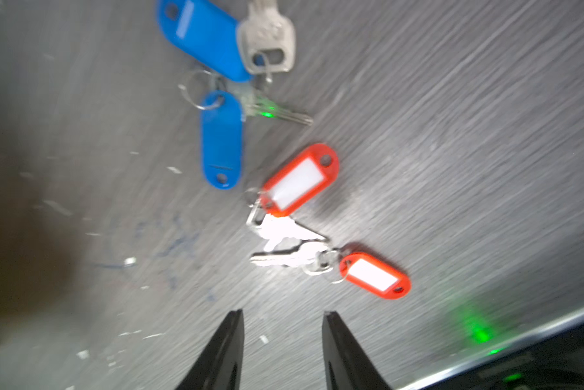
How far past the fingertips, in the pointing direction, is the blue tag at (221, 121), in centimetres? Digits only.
5.3
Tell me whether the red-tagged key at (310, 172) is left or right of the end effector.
right
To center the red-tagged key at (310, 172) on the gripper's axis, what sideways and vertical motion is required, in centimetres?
right by 1.1 / up by 4.6
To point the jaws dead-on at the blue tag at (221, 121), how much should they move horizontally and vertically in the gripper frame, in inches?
left by 1.4 / up by 2.8
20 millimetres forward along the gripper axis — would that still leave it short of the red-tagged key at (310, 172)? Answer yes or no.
Yes.
